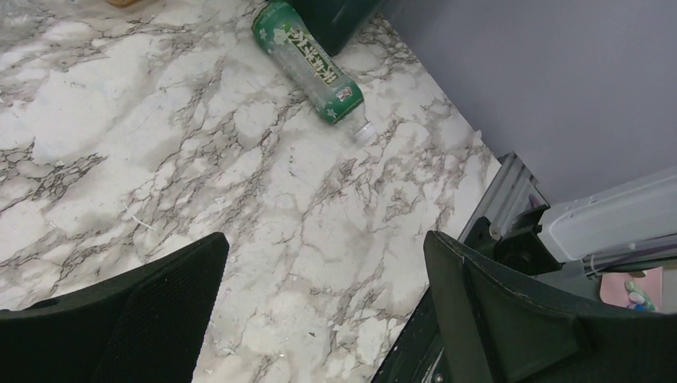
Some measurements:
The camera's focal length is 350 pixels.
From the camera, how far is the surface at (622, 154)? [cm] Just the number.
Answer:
61.7
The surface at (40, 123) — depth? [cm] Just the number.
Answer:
32.5
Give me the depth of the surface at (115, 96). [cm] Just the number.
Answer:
36.8
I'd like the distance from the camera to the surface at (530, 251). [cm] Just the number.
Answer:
43.7
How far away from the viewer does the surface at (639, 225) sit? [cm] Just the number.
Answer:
35.0
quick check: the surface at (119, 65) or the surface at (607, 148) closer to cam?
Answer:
surface at (119, 65)
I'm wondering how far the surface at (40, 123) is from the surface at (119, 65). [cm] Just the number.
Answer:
10.2
